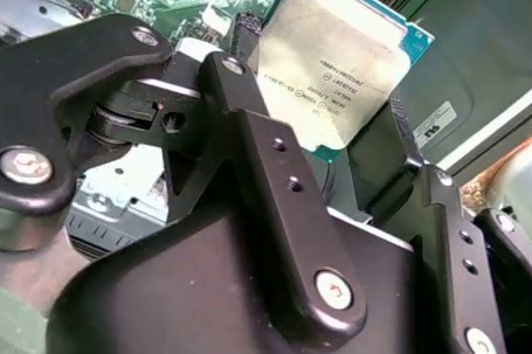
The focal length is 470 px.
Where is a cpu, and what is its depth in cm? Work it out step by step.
Pixel: (346, 42)
Opposite edges: (264, 23), (383, 102)
Size in the image = sqrt((383 - 264)^2 + (102 - 23)^2) = 143 px
Real size ≈ 4.0 cm
Distance from the camera = focal length * real size / size in the image = 470 * 4.0 / 143 = 13.1 cm
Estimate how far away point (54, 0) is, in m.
0.33
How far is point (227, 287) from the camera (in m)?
0.06
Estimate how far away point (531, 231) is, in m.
0.39
